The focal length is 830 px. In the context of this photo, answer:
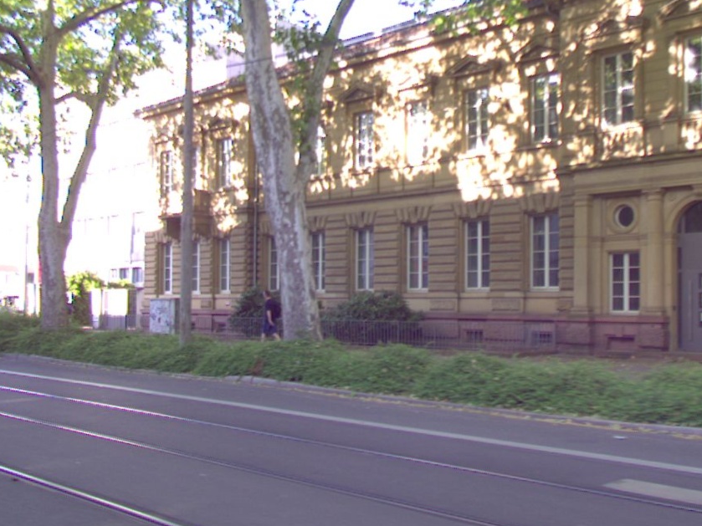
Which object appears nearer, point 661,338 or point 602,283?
point 661,338

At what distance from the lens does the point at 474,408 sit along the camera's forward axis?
12027 mm

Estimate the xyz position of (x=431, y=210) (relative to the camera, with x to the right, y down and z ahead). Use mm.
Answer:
(2704, -1699, 27871)

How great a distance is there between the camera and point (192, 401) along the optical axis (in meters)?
12.6

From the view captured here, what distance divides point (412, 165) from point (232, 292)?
33.4 ft

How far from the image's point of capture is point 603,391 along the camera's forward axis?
1149 centimetres

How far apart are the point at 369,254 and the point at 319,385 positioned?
16.0 m

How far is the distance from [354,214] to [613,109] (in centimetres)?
1054

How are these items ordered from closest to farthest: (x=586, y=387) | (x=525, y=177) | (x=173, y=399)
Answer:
(x=586, y=387) → (x=173, y=399) → (x=525, y=177)

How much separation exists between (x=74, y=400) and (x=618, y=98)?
16910 mm

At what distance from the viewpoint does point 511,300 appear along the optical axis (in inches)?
1003

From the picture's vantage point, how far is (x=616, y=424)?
10410 mm

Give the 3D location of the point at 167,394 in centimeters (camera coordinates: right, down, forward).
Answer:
(-298, 208, 1363)

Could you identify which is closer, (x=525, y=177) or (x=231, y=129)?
(x=525, y=177)

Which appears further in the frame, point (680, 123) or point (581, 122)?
point (581, 122)

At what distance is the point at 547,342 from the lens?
24881 mm

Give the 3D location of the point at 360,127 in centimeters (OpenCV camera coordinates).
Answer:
(36, -486, 3098)

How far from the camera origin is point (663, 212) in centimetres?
2150

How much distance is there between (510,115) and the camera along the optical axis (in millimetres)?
25945

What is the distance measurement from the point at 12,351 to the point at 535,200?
15.7 meters

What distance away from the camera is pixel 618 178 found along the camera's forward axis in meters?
22.3

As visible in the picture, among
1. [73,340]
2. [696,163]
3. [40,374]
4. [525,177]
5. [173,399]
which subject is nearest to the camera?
[173,399]

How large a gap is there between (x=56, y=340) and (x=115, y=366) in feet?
12.1
